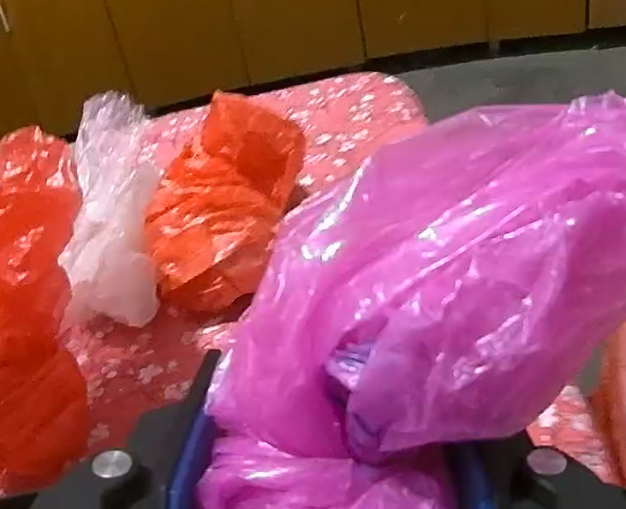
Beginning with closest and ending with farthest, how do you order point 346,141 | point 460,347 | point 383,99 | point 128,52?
point 460,347 < point 346,141 < point 383,99 < point 128,52

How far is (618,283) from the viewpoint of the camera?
2.65 inches

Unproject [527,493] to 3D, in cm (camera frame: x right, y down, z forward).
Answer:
(3.4, 3.8, 7.3)

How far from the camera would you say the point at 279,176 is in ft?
0.88

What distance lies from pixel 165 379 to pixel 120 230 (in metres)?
0.07

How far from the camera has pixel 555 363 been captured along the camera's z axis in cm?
6.9

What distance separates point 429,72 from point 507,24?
0.32m

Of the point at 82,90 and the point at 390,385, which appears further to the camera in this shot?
the point at 82,90

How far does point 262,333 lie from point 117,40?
1649 mm

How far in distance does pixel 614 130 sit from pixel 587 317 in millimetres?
30

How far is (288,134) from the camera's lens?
26.7cm

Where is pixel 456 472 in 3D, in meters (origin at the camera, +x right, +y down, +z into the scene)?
(0.025, 0.038, 0.083)

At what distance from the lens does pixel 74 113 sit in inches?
63.17

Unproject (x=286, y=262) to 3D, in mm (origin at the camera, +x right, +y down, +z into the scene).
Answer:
(-4, 1, 86)

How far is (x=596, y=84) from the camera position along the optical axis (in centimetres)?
137.2

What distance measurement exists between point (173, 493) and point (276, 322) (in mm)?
32

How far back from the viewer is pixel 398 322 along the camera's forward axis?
0.07 metres

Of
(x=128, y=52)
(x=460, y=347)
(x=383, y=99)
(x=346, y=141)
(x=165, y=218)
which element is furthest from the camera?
(x=128, y=52)

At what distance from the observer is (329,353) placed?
7.7 centimetres

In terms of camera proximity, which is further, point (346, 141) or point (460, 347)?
point (346, 141)

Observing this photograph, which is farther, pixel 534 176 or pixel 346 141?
pixel 346 141

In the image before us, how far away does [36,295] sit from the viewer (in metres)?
0.17
